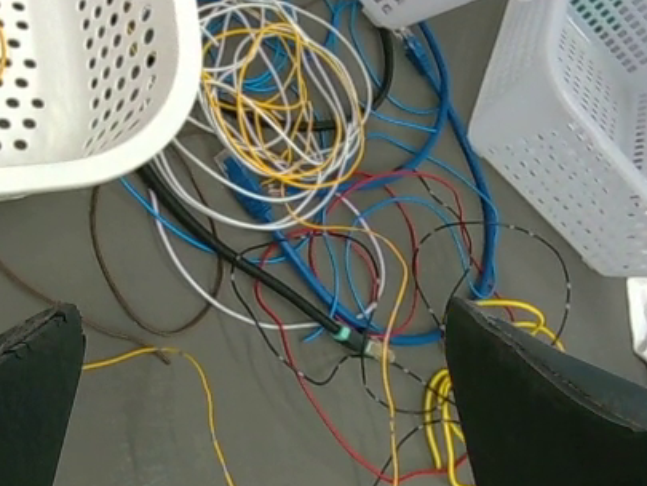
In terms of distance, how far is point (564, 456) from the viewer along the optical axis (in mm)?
94

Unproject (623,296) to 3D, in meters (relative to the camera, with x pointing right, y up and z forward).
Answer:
(0.271, -0.048, 0.595)

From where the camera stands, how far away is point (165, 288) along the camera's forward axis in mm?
310

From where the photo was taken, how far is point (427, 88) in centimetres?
49.8

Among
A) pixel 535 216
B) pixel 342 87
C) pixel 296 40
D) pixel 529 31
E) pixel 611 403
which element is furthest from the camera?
pixel 535 216

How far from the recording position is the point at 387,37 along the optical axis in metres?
0.477

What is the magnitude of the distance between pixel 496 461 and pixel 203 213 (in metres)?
0.238

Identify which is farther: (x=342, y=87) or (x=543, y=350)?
(x=342, y=87)

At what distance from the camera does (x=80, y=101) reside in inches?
11.70

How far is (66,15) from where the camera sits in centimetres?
30.6

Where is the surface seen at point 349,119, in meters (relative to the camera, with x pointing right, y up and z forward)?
(0.016, 0.083, 0.423)

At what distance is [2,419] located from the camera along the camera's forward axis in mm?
100

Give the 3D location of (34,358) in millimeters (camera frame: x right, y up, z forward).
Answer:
(-55, -22, 114)

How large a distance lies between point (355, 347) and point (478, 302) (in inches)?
5.09

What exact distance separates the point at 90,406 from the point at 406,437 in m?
0.191

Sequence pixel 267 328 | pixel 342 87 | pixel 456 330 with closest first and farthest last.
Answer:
pixel 456 330, pixel 267 328, pixel 342 87

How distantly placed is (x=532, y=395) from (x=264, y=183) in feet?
0.888

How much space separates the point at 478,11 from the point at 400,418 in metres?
0.387

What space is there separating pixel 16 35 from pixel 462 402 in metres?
0.271

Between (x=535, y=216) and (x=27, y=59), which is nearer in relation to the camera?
(x=27, y=59)

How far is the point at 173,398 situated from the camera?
0.972 feet

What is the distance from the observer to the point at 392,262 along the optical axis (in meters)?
0.417
